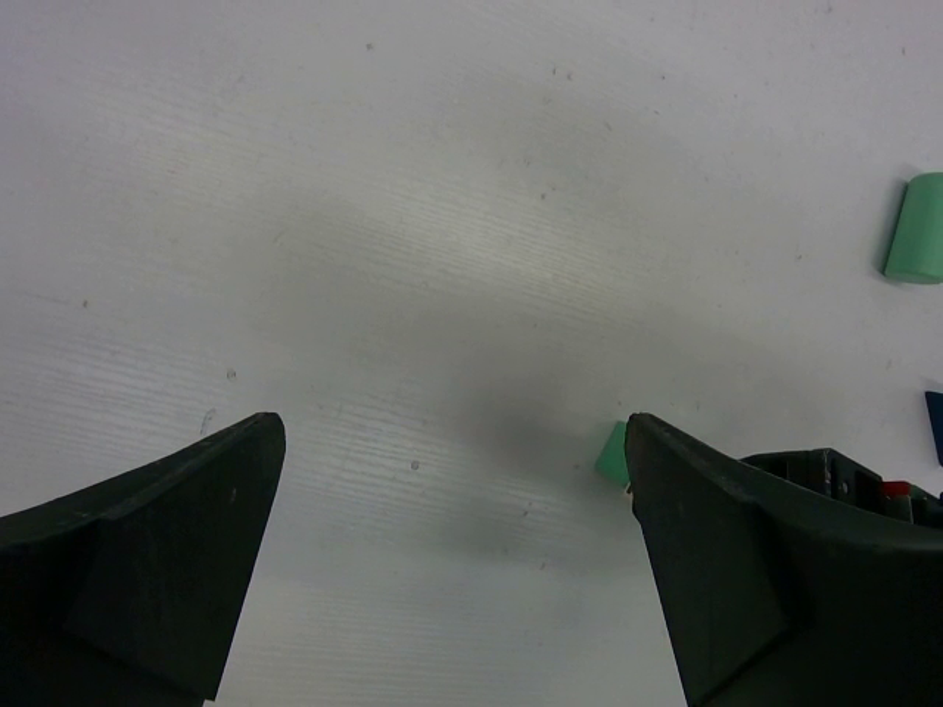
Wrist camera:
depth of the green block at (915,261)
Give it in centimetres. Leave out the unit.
32.7
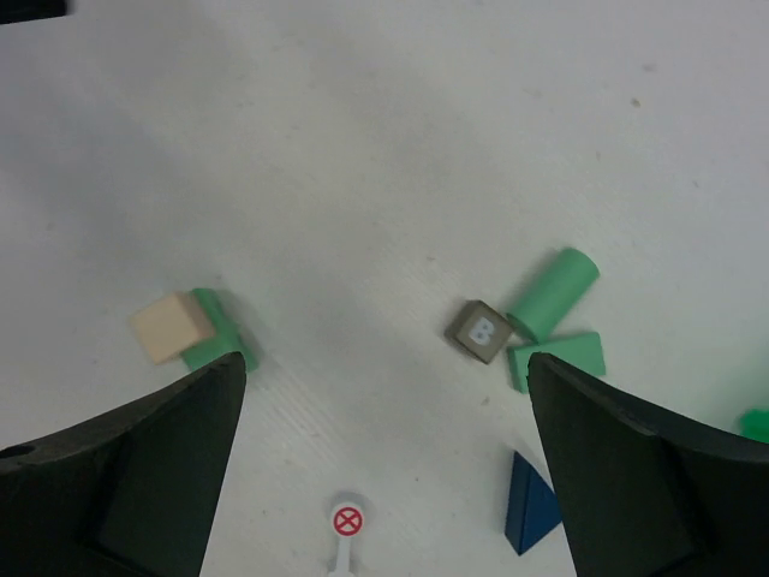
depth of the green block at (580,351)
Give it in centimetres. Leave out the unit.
30.6
